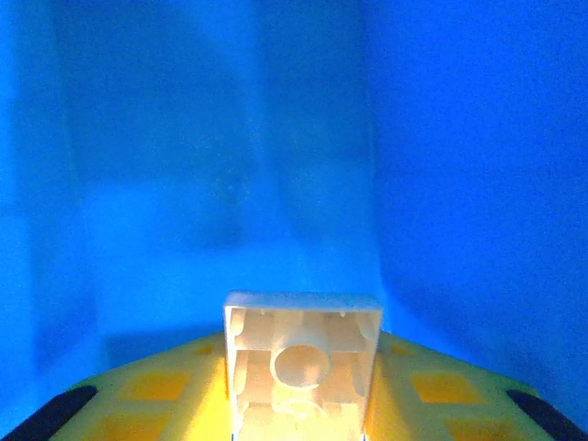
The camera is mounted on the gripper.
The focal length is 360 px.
Please report the distance between the lens and the surface at (94,201). In millimetres, please. No need to be exact. Tell me briefly. Depth: 147 mm.
I want to know how far the surface at (164,216) is from the camera. In millimetres, please. No need to be exact. Tell me briefly. 151 mm, roughly.
What's the length of the vector from the surface at (164,216) to the surface at (573,268) (millimetres)? No need to be exact. Tell me briefly. ~137 mm
